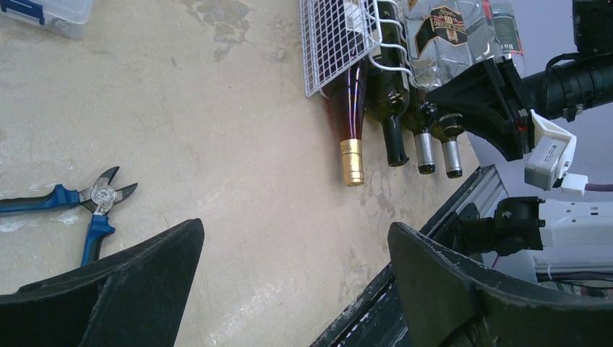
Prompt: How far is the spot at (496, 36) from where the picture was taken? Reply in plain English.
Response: 0.510 metres from the camera.

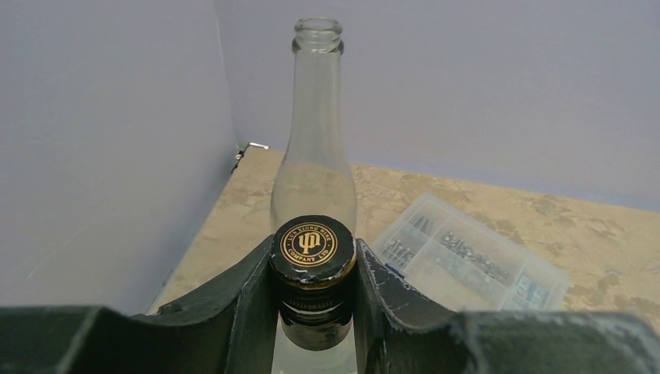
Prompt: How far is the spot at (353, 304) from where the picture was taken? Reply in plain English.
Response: 0.119 metres from the camera.

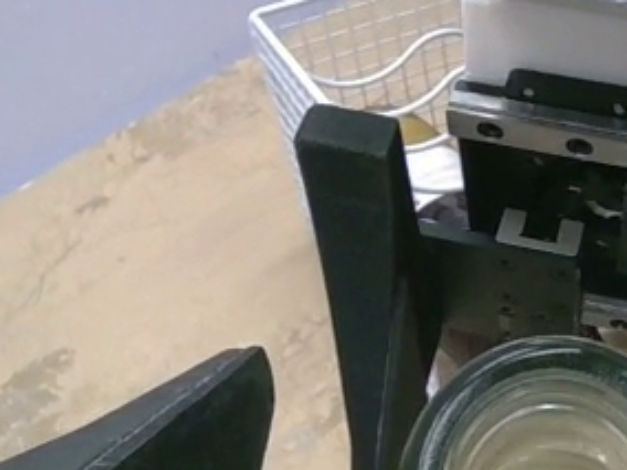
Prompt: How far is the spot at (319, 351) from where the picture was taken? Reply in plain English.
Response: 0.521 metres from the camera.

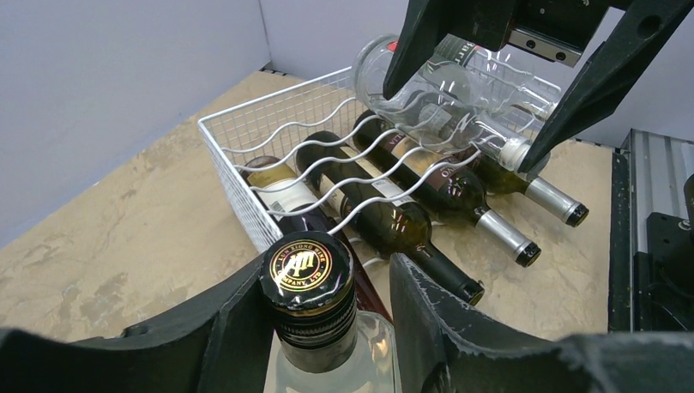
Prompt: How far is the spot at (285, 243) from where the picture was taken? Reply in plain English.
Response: 0.115 metres from the camera.

